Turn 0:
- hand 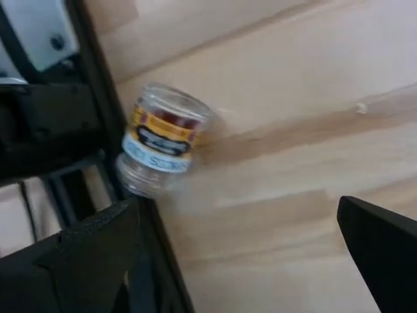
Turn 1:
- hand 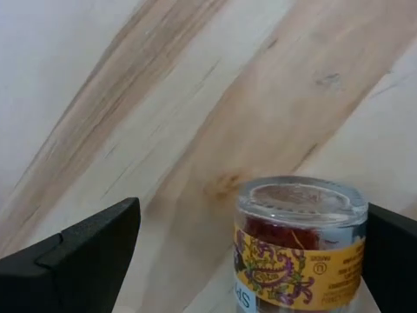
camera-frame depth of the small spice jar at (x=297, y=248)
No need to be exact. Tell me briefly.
It's roughly 7 cm from the lens.
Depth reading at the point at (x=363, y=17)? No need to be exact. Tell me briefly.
Close to 10 cm.
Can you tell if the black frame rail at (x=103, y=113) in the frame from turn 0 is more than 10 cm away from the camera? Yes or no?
Yes.
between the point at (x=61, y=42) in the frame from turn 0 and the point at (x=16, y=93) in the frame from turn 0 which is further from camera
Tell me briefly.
It's the point at (x=61, y=42) in the frame from turn 0.
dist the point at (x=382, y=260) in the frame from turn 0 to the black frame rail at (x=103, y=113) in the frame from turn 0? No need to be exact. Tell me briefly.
Around 16 cm, point to point.
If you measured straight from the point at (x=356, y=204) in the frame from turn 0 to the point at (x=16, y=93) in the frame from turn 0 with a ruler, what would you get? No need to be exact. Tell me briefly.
My estimate is 15 cm.
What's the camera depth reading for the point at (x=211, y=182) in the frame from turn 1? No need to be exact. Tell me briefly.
Somewhere near 11 cm.
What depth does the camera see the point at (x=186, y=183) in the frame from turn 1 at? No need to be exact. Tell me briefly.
It's roughly 11 cm from the lens.
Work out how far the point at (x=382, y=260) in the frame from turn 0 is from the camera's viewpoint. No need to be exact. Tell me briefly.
Maybe 8 cm.
